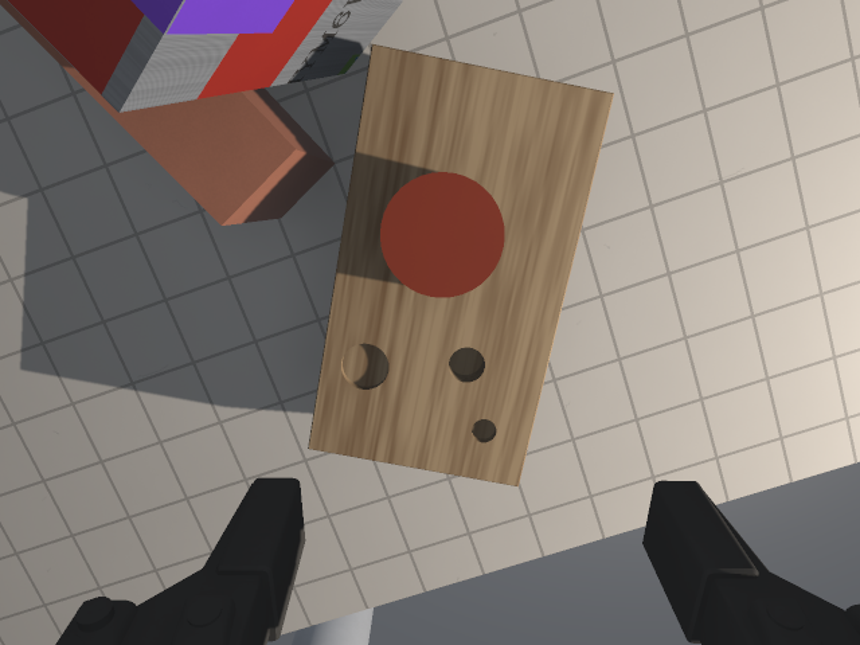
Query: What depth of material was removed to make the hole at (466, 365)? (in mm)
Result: approx. 10 mm
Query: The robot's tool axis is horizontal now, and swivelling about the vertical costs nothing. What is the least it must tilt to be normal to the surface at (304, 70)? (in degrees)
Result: approx. 0°
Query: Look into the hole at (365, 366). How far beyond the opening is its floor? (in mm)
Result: approx. 4 mm
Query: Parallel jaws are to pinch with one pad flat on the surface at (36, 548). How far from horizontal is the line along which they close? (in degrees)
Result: approx. 90°
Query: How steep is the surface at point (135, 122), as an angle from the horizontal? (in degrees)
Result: approx. 0°
